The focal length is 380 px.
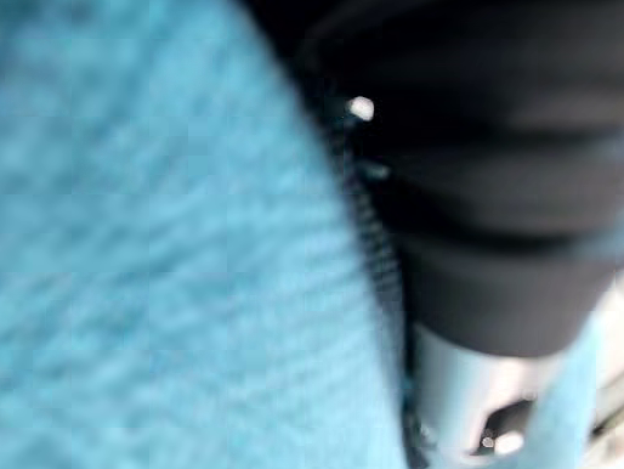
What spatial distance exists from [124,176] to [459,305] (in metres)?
0.04

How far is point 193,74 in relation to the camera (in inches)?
1.71

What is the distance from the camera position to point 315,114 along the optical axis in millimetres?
50

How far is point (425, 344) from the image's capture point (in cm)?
5.9

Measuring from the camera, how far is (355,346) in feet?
0.15

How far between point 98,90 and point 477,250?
4.5 cm

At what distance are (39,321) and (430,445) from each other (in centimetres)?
6.2

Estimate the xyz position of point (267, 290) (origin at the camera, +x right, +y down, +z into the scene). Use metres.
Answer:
(-0.005, 0.006, 0.039)

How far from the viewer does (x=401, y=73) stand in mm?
46

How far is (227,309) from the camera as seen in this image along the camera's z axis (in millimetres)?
36

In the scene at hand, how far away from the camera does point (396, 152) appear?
50mm

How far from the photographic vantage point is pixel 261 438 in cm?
3.7

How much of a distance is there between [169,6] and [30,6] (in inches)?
0.53

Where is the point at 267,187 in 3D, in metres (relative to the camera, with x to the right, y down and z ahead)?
(-0.005, -0.005, 0.046)

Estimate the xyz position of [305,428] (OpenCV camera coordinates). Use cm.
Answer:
(-0.1, 2.1, 3.9)

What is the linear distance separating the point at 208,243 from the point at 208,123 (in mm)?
13

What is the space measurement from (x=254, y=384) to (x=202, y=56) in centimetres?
3.5

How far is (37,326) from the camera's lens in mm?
38
